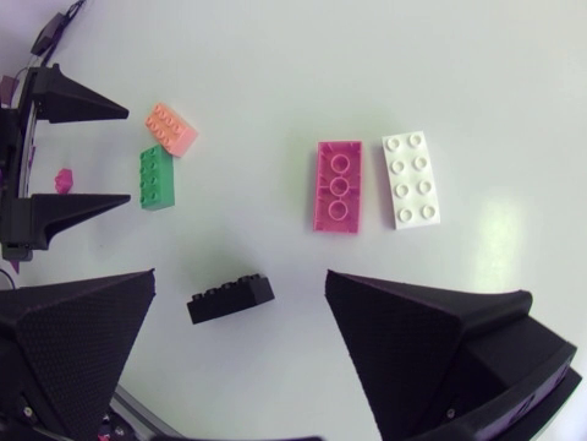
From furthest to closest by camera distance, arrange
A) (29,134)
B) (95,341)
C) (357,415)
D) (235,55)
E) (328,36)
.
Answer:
(235,55)
(328,36)
(357,415)
(29,134)
(95,341)

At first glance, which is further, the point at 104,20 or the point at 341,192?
the point at 104,20

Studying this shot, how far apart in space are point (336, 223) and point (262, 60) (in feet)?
0.575

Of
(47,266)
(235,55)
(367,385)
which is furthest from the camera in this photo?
(47,266)

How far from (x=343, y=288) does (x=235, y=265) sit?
0.146m

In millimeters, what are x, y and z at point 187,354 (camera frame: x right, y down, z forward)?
(-99, 135, 239)

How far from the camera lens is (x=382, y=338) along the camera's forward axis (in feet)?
0.247

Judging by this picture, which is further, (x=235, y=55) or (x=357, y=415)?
(x=235, y=55)

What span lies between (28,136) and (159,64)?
223mm

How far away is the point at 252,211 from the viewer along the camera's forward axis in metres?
0.229

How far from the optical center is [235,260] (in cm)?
23.0

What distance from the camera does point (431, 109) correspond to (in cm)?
18.5

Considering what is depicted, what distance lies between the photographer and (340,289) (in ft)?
0.334

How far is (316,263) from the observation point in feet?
0.680

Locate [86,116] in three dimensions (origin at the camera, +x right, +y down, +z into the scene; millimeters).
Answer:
(-172, -88, 175)

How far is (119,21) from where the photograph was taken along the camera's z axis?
367 mm

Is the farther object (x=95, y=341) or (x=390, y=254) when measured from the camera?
(x=390, y=254)

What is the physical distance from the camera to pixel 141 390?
0.259 m

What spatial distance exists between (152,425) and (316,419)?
0.652ft

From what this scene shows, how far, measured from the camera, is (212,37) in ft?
0.874

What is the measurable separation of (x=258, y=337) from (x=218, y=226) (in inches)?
4.05

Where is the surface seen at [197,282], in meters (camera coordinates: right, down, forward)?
(-0.087, 0.058, 0.241)

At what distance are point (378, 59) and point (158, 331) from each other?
1.105ft
